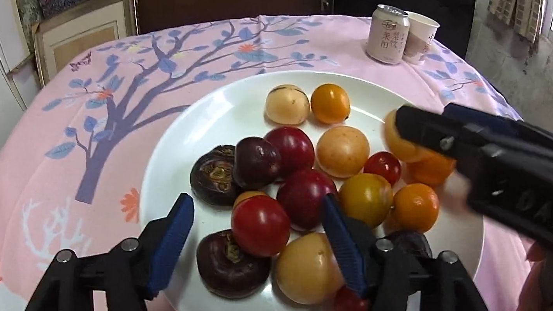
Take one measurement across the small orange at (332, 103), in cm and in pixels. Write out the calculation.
Real span ≈ 3.6 cm
Edges: (310, 105), (350, 102)
Apparent span = √((350 - 310)² + (105 - 102)²) = 40 px
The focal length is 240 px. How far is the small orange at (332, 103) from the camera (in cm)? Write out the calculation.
Distance = focal length × real span / apparent span = 240 × 3.6 / 40 = 21.6 cm
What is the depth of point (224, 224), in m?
0.153
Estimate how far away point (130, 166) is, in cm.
19.8
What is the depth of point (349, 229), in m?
0.083
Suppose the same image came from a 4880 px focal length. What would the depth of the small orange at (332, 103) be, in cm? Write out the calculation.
Distance = focal length × real span / apparent span = 4880 × 3.6 / 40 = 439.2 cm
